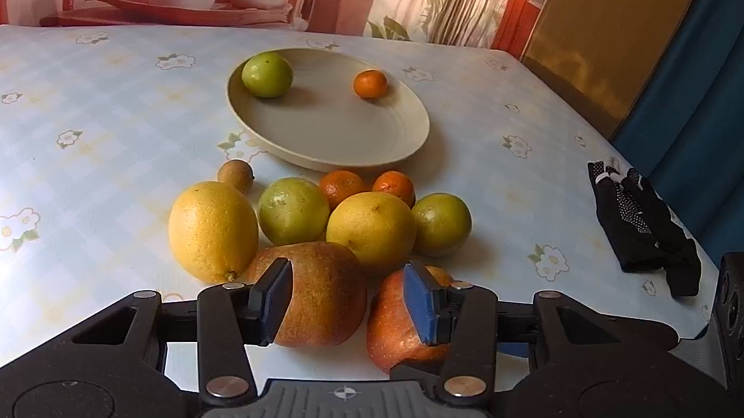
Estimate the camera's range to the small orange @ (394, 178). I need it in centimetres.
~29.5 cm
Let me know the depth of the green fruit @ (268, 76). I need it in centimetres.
~36.3 cm
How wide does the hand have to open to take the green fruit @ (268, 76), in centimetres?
~4.6 cm
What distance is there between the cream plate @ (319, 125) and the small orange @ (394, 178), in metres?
~0.113 m
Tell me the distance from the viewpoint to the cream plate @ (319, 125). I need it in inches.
~14.8 in
